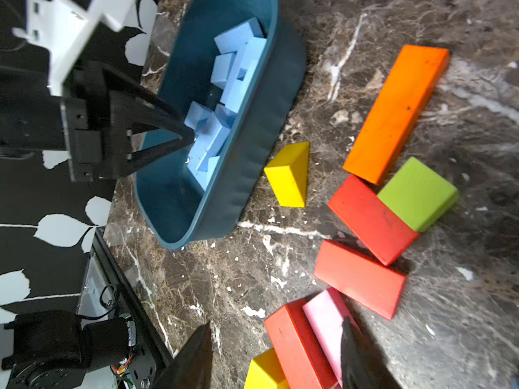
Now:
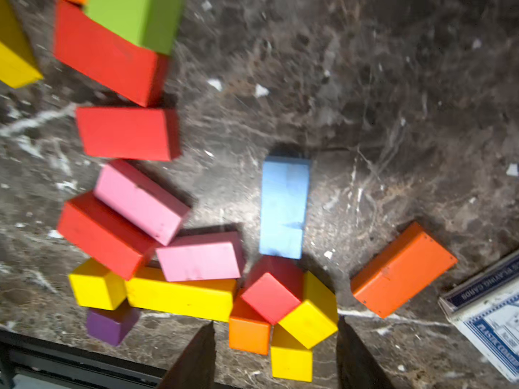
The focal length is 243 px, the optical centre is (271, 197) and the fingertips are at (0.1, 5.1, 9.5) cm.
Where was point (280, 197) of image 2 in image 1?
out of view
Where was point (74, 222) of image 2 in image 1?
[281, 322]
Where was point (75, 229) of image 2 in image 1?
[279, 328]
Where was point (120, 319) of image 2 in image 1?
out of view
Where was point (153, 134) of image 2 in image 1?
[383, 291]
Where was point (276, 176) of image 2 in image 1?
out of view
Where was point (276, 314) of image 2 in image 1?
out of view
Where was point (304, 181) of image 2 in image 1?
out of view
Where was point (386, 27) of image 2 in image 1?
out of view
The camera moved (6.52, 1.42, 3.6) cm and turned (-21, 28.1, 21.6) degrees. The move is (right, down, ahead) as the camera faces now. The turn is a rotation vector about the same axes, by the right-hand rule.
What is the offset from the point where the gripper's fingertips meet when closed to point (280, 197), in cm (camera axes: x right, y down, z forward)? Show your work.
Same point in image 1: out of view, so can't triangulate
Estimated depth ≈ 14.9 cm
Right of the camera = (x - centre x) · depth / focal length = (280 - 271) · 14.9 / 243 = 0.6 cm
Down from the camera = (y - centre y) · depth / focal length = (197 - 197) · 14.9 / 243 = 0.0 cm
From the fingertips = (right, down, depth) - fingertips = (0.6, 0.0, 14.9) - (0.1, 5.1, 9.5) = (0.5, -5.1, 5.4) cm
Would the fingertips close on that exact spot? no
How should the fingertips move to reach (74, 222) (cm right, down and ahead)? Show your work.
Same point in image 1: (281, 322)
Lens distortion: small
Without the rotation = (281, 322) rotated by (21, -28.1, -21.6) degrees = (191, 239)
Disparity in x = 191 - 74 = 117 px
Pixels from centre = 191 - 271 = -80 px
Depth = (focal length · move right - pixels from centre · move ahead) / disparity = (243 · 6.52 - (-80) · 3.6) / 117 = (1584.36 - (-288)) / 117 = 1872.36 / 117 = 16.0 cm
Right of the camera = (x - centre x) · depth / focal length = (74 - 271) · 16.0 / 243 = -13.0 cm
Down from the camera = (y - centre y) · depth / focal length = (222 - 197) · 16.0 / 243 = 1.6 cm
From the fingertips = (right, down, depth) - fingertips = (-13.0, 1.6, 16.0) - (0.1, 5.1, 9.5) = (-13.1, -3.5, 6.5) cm
Would the fingertips close on that exact spot? no
